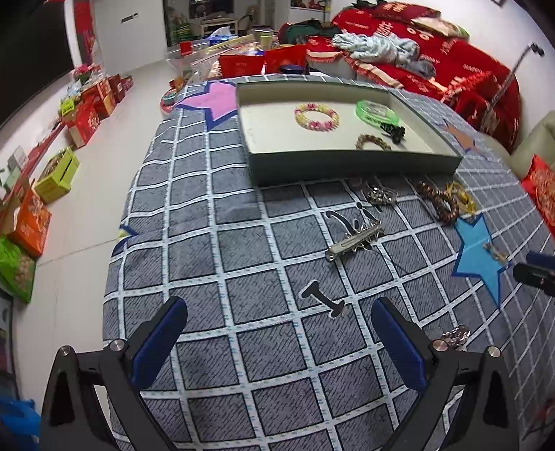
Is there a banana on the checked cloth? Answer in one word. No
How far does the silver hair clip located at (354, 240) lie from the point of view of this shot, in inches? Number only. 6.5
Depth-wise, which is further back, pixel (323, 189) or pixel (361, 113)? pixel (361, 113)
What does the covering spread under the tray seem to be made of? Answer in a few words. Woven or printed fabric
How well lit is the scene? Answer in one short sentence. The scene is brightly and fairly evenly lit.
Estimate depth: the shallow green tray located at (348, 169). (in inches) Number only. 8.2
